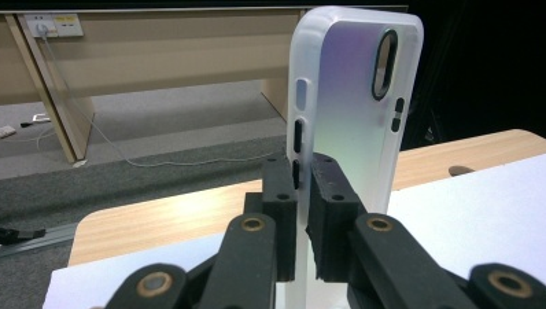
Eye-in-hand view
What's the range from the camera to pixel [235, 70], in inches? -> About 62.9 inches
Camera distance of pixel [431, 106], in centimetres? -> About 139.2 centimetres
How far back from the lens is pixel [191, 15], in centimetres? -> About 134.7 centimetres
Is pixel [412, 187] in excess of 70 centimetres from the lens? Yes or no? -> No
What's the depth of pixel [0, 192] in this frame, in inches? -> About 50.4 inches
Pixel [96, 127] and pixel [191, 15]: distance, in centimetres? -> About 92.8 centimetres
